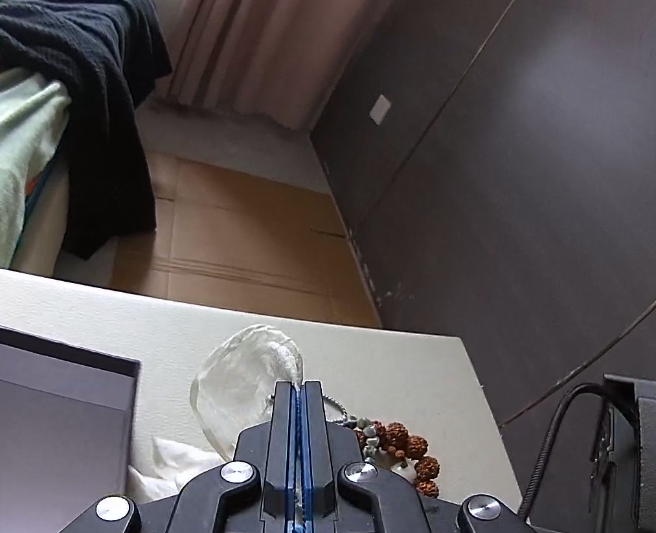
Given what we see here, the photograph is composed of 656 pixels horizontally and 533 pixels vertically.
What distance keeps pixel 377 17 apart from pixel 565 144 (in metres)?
0.993

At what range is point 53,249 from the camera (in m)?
0.550

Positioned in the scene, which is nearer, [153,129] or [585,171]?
[585,171]

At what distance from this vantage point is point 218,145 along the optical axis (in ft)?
4.354

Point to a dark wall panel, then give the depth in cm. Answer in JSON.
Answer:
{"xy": [583, 131], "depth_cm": 62.0}

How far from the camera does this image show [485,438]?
0.315 m

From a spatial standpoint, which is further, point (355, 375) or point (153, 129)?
point (153, 129)

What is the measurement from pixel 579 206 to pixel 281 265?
730 mm

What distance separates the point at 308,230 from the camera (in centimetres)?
121.8

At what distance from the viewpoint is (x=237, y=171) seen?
1.265 meters

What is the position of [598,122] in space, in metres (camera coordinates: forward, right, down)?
(0.592, 0.515, -0.276)

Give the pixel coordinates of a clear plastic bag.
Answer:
(243, 390)

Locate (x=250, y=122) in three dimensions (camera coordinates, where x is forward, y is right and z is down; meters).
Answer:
(1.546, -0.307, -0.595)

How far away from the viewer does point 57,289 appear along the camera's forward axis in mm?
224

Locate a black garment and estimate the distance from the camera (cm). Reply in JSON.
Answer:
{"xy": [98, 67], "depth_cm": 47.6}

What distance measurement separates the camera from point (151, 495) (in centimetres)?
16.9

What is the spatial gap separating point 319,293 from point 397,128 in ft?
1.831

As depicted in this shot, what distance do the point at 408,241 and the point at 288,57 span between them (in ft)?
2.869

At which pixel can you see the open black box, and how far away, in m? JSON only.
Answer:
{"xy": [20, 436], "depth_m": 0.148}

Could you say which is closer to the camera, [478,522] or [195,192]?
[478,522]

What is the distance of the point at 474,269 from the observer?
2.706 ft
